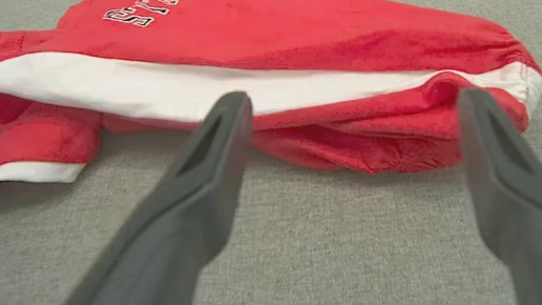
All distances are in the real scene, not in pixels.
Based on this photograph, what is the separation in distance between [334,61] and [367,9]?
4.5 cm

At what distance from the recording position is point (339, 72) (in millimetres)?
238

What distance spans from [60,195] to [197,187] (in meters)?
0.215

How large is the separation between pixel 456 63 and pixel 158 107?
13.9cm

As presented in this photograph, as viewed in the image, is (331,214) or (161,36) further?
(161,36)

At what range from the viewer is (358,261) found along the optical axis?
0.225 m

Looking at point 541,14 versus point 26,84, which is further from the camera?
point 541,14

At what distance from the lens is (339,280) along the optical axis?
22.2cm

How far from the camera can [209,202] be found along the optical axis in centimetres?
8.7

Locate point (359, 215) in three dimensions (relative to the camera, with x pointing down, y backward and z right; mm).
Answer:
(28, -237, 40)

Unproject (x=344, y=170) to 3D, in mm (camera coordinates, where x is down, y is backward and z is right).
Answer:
(9, -252, 35)

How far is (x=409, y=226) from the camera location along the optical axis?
22.9 cm

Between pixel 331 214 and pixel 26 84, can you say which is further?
pixel 26 84

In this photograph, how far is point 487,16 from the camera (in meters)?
0.311

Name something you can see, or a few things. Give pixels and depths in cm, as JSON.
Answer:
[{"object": "red shorts", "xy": [295, 29], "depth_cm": 25.8}]

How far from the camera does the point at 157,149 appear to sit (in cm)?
28.4

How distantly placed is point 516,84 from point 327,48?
85 mm

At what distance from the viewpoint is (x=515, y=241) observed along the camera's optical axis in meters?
0.079
